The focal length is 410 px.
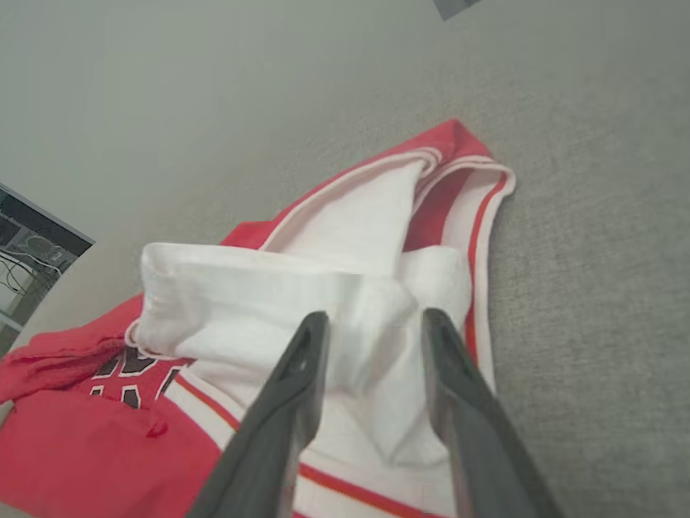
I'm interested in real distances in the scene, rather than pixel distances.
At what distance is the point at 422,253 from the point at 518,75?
0.12m

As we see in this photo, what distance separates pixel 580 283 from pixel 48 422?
312 millimetres

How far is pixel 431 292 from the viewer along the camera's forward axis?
0.12 meters

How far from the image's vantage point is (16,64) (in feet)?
2.38

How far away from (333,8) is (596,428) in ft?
2.06

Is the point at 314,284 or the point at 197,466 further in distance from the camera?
the point at 197,466

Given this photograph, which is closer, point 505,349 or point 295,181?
point 505,349

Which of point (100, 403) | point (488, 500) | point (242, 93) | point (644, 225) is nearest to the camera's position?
point (488, 500)

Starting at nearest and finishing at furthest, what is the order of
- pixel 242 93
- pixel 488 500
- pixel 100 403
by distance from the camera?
pixel 488 500 → pixel 100 403 → pixel 242 93

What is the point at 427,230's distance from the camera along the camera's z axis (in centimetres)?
15.5

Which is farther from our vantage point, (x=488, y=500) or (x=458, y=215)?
(x=458, y=215)

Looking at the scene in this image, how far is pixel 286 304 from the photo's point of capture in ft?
0.45

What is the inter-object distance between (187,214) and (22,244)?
1465 millimetres

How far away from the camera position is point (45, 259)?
1.53 meters

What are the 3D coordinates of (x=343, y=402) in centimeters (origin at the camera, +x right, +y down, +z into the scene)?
(-0.1, 4.6, 12.7)

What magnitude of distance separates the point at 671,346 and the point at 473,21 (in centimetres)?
24.7

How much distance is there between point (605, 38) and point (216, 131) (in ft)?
2.28

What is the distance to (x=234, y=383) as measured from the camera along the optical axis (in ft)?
0.55

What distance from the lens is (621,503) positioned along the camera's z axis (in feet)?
0.28

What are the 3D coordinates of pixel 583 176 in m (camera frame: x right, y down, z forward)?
(0.083, -0.029, 0.139)

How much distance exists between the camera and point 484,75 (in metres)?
0.22

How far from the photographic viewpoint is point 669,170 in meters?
0.12

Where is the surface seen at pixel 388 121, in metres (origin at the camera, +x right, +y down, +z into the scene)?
(0.026, -0.082, 0.249)
